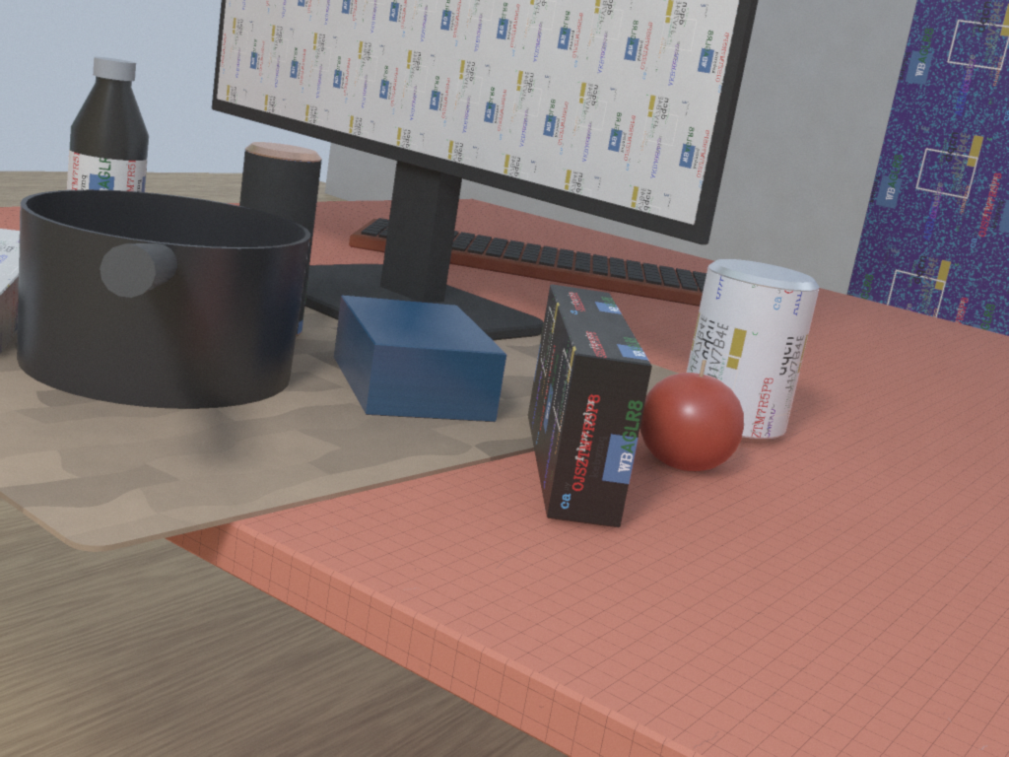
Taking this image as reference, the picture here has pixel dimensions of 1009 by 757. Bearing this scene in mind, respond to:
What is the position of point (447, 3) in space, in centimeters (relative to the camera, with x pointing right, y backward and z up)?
(-4.4, -94.4, 29.3)

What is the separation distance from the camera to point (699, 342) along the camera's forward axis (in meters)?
0.81

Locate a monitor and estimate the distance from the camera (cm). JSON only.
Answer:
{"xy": [496, 114], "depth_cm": 91.9}

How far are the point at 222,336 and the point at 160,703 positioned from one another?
1.11 metres

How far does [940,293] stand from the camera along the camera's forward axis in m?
1.50

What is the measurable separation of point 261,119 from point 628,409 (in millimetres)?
646

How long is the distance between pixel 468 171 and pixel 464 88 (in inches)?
2.51

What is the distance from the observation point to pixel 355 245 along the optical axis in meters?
1.27

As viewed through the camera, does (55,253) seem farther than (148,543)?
No

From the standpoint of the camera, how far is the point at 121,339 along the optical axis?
2.202 feet

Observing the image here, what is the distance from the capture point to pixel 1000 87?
56.30 inches

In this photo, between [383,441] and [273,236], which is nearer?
[383,441]

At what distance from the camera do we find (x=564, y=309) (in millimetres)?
689

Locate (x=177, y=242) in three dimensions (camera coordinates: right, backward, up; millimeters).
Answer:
(-222, -821, 92)

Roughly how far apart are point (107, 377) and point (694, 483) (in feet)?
1.12

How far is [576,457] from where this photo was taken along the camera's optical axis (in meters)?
0.61

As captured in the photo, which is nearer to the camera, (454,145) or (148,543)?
(454,145)

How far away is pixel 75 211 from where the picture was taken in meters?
0.78

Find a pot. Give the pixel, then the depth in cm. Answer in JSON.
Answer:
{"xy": [168, 328], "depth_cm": 67.3}
